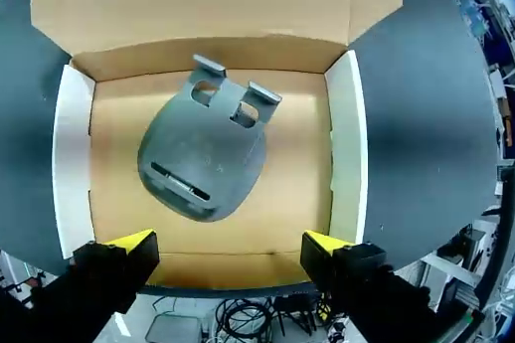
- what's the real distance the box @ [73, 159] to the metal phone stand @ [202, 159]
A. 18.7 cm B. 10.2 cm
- B. 10.2 cm
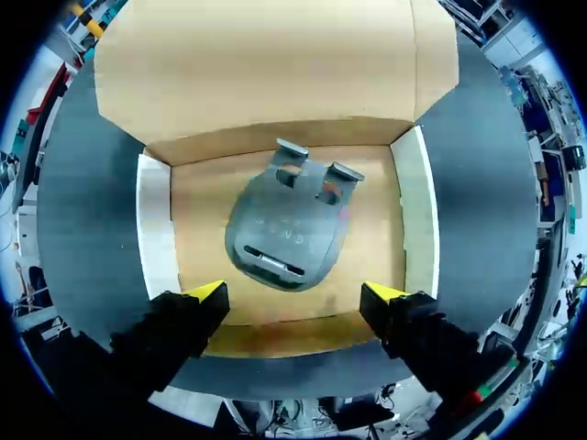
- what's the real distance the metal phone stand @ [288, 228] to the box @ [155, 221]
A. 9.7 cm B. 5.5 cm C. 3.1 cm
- A. 9.7 cm
